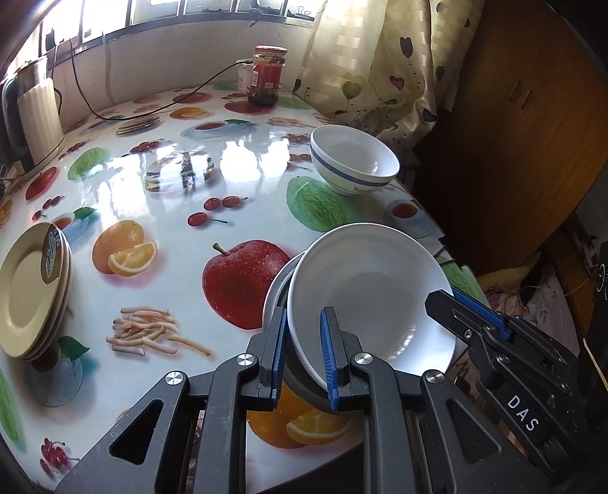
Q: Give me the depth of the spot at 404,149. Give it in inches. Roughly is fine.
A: around 22 in
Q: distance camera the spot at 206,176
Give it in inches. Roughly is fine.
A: around 10 in
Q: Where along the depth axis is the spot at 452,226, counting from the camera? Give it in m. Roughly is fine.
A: around 0.86 m
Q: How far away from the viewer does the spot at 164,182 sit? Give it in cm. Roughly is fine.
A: around 24 cm
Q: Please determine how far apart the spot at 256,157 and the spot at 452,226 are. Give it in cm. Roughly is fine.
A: around 91 cm
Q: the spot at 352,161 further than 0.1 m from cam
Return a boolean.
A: true
